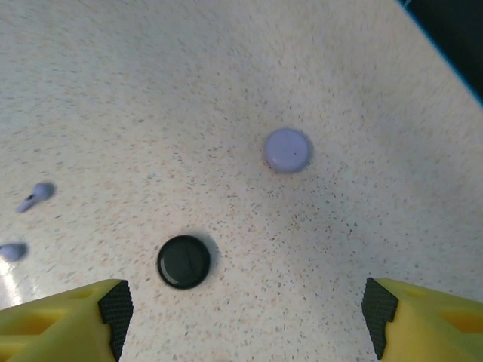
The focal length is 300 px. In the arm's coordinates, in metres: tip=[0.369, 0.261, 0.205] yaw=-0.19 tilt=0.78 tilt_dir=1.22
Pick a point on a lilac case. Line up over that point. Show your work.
Lilac case: pixel (287, 149)
Spot straight below the gripper: (214, 283)
Offset right in the image ~ 0.076 m
Offset up in the image ~ 0.138 m
Image right, in the arm's axes = (cos(yaw), sin(yaw)) = (cos(-0.19), sin(-0.19)) = (0.982, -0.189)
Image up, in the arm's axes = (-sin(yaw), cos(yaw)) = (0.189, 0.982)
Move = offset right * image right + offset up * image up = 0.076 * (0.982, -0.189) + 0.138 * (0.189, 0.982) = (0.101, 0.121) m
New position = tip + move = (0.369, 0.261) + (0.101, 0.121) = (0.470, 0.382) m
Distance to move = sqrt(0.101**2 + 0.121**2) = 0.158 m
Lined up before moving (within 0.02 m)? 0.158 >= 0.02, so no
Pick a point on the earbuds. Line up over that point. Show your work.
Earbuds: pixel (36, 194)
Spot straight below the gripper: (214, 283)
Offset right in the image ~ -0.168 m
Offset up in the image ~ 0.079 m
Image right, in the arm's axes = (cos(yaw), sin(yaw)) = (cos(-0.19), sin(-0.19)) = (0.982, -0.189)
Image up, in the arm's axes = (-sin(yaw), cos(yaw)) = (0.189, 0.982)
Move = offset right * image right + offset up * image up = -0.168 * (0.982, -0.189) + 0.079 * (0.189, 0.982) = (-0.150, 0.109) m
New position = tip + move = (0.369, 0.261) + (-0.150, 0.109) = (0.219, 0.370) m
Distance to move = sqrt((-0.150)**2 + 0.109**2) = 0.185 m
Lined up before moving (within 0.02 m)? 0.185 >= 0.02, so no
